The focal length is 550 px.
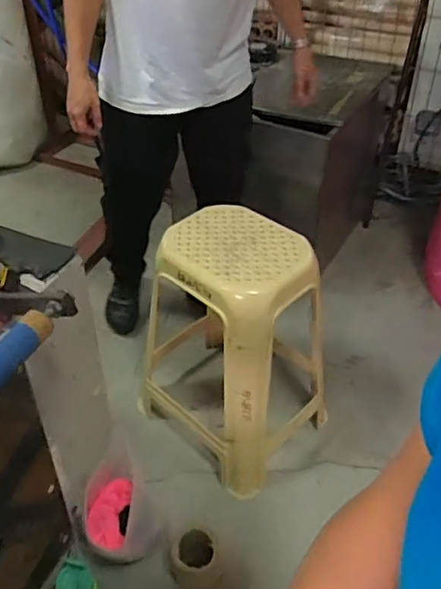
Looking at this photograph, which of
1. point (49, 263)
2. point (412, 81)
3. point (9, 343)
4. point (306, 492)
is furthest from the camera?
point (412, 81)

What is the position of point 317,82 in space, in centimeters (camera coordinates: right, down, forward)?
(34.8, -75.8, 193.0)

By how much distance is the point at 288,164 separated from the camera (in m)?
1.760

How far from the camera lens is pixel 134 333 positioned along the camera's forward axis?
5.998 ft

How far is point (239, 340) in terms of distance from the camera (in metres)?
1.151

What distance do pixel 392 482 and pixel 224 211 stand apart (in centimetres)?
97.5

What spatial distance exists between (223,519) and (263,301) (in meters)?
0.555

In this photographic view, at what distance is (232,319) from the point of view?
1.145 meters

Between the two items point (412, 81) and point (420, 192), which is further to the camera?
point (420, 192)

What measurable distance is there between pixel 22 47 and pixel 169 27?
149.1 centimetres

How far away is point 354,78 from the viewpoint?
1.965 metres

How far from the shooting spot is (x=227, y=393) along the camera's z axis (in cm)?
122.9

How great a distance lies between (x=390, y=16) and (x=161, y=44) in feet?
4.523

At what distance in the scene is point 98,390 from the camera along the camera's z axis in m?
1.085

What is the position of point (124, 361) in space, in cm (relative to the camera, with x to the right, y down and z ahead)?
(-30.4, 21.0, 176.1)

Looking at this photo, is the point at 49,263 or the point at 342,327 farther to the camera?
the point at 342,327

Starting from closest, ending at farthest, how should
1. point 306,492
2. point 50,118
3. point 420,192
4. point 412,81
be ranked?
point 306,492 < point 412,81 < point 420,192 < point 50,118

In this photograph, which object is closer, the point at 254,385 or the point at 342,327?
the point at 254,385

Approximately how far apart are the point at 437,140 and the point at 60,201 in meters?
1.735

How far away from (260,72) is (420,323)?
3.447 ft

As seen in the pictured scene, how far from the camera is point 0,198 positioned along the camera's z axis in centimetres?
251.1

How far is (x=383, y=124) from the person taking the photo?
7.609 feet

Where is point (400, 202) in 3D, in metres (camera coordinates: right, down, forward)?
(0.768, -0.394, 2.364)
